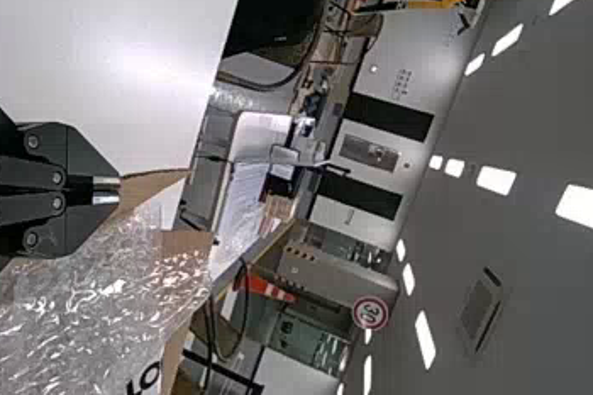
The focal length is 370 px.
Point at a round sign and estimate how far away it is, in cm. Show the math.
Position in the image: (370, 307)
Edge pixels: (353, 313), (388, 313)
Apparent size = 388 - 353 = 35 px
Physical size ~ 44.9 cm
Distance from the camera = focal length * physical size / apparent size = 370 * 44.9 / 35 = 474.7 cm
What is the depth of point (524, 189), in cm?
386.1
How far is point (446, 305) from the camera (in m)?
4.770
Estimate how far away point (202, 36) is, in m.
0.466
